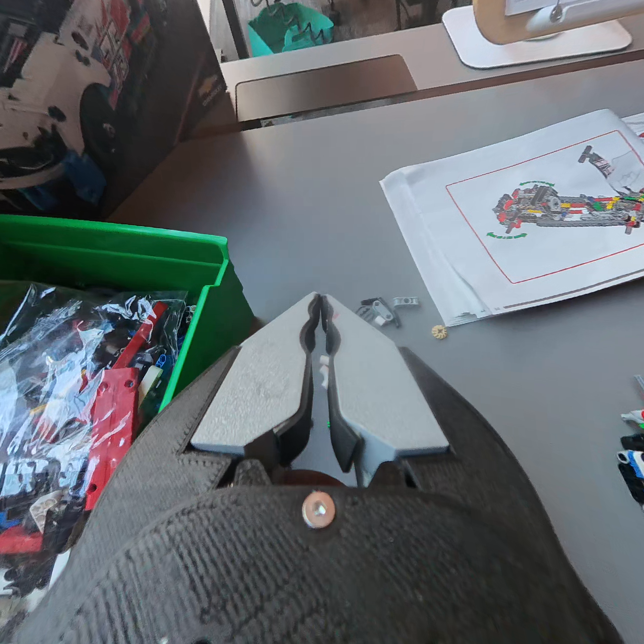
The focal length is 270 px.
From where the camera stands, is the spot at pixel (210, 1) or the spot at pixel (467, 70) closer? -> the spot at pixel (467, 70)
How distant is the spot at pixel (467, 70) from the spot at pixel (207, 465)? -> 0.55m
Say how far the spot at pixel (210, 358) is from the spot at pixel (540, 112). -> 0.47m
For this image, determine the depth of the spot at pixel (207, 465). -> 0.06m
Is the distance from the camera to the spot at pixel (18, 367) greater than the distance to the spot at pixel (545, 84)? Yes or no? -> no
